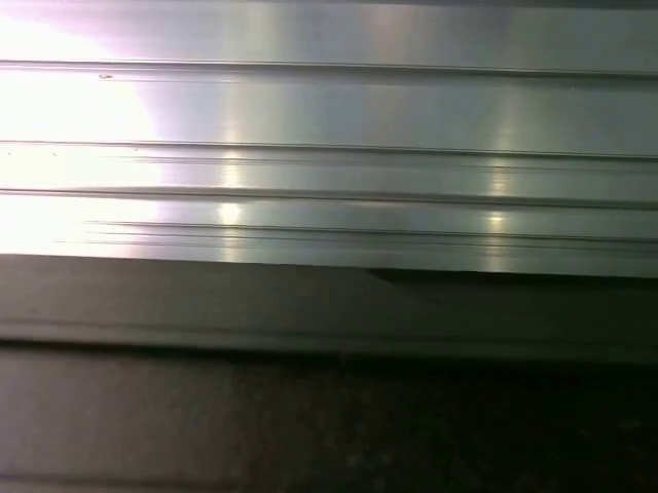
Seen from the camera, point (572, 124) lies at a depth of twenty-one centimetres.
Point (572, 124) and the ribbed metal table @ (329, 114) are thirteen centimetres apart.
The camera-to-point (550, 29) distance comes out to nineteen centimetres.
